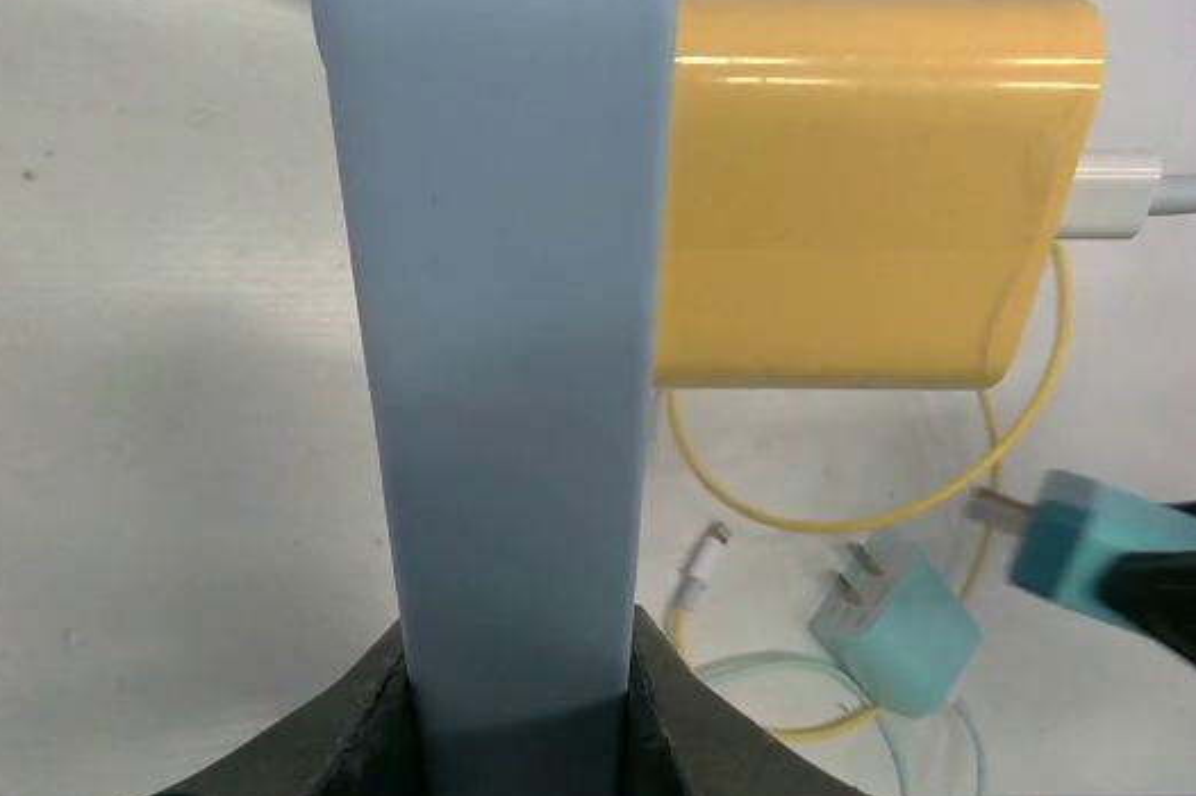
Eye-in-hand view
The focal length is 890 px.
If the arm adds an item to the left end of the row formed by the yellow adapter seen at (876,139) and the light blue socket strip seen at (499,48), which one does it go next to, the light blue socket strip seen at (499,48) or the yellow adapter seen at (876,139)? The light blue socket strip.
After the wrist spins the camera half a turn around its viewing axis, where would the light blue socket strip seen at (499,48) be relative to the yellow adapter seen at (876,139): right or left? Right.
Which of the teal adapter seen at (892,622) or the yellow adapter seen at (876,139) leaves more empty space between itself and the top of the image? The teal adapter.
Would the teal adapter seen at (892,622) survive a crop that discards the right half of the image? No.
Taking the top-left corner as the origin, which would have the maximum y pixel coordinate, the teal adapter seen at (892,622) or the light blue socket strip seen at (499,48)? The teal adapter.
